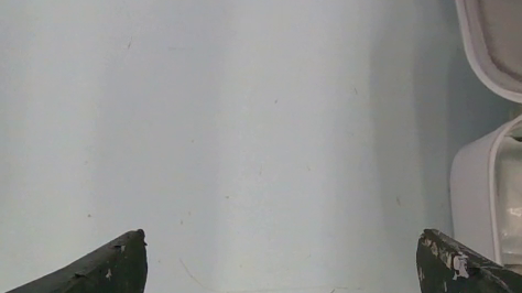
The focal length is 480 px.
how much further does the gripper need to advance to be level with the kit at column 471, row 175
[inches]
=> 6.7 in
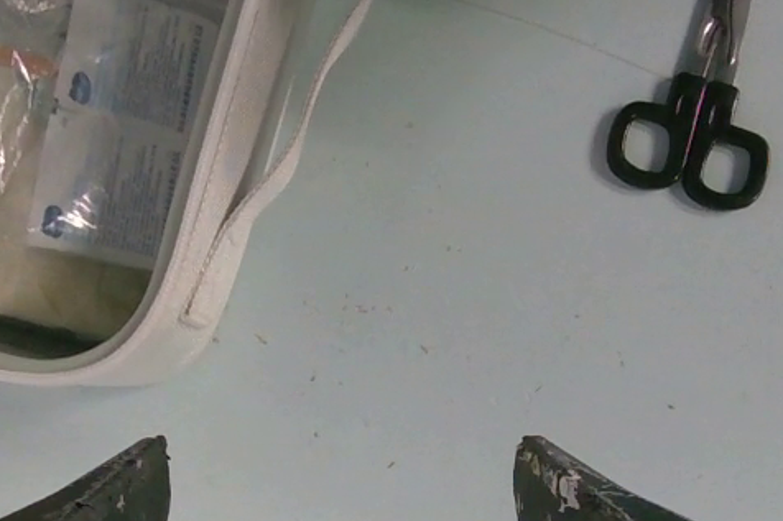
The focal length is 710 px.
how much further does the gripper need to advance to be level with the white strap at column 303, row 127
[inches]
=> 5.0 in
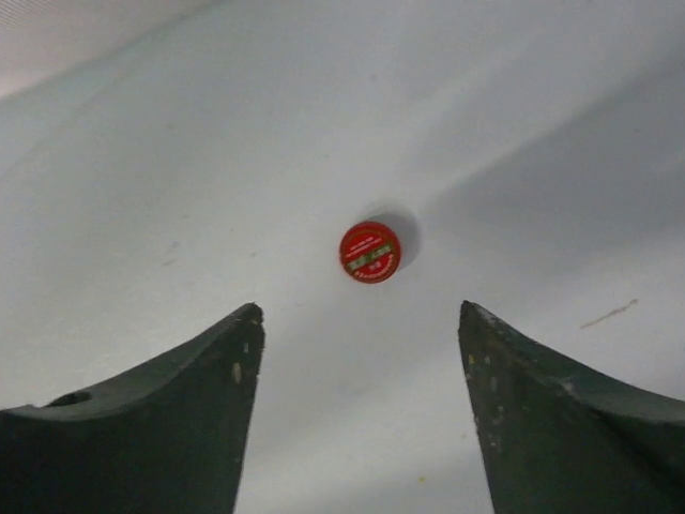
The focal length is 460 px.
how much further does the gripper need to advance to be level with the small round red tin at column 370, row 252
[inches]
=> 1.6 in
